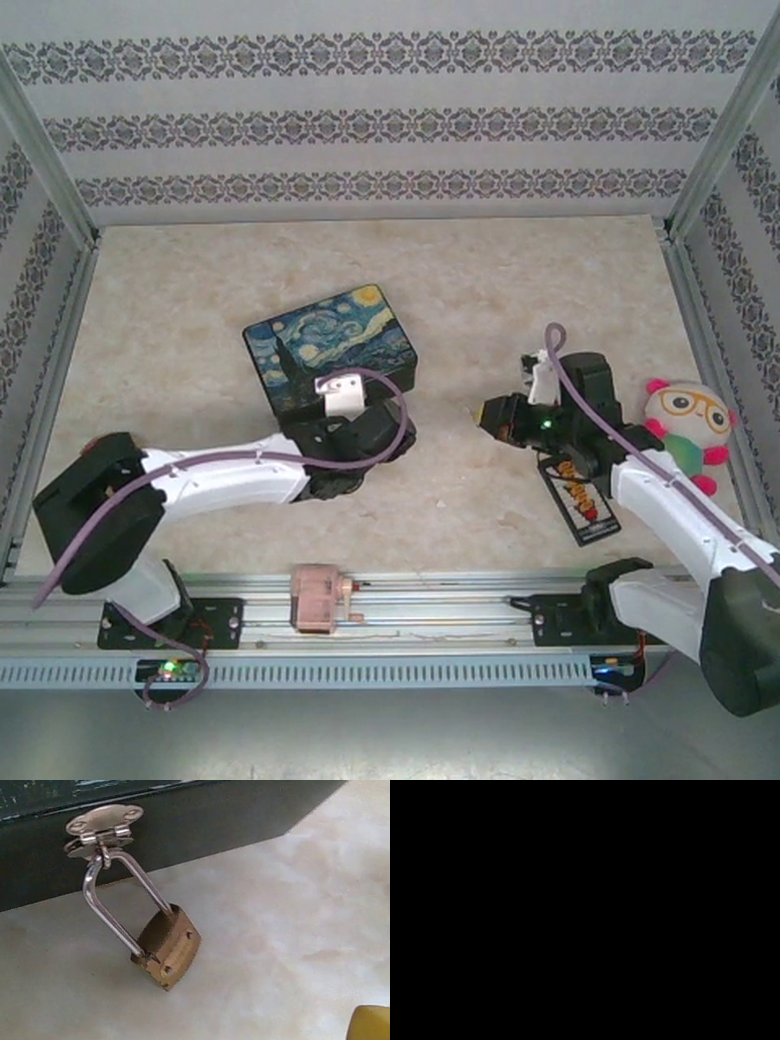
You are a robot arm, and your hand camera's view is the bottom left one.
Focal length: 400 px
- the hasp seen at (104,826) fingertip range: 0.056 meters
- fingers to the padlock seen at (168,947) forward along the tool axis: 0.064 meters
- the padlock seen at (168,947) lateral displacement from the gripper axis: right by 0.008 meters
